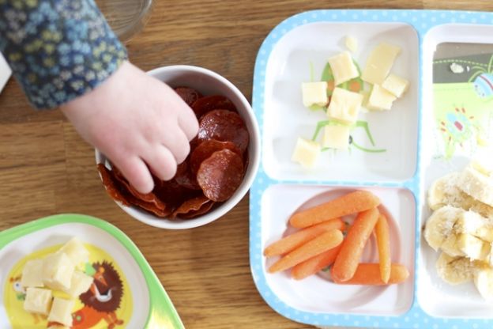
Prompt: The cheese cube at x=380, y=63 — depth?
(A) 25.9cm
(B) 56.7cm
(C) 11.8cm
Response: B

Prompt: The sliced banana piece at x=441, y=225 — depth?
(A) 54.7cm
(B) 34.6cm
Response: A

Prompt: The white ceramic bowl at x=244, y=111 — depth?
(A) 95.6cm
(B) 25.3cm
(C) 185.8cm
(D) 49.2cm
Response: D

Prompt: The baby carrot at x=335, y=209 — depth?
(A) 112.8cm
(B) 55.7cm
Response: B

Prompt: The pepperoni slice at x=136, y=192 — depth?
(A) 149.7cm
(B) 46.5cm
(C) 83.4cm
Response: B

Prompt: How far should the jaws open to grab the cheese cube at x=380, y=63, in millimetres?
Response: 17mm

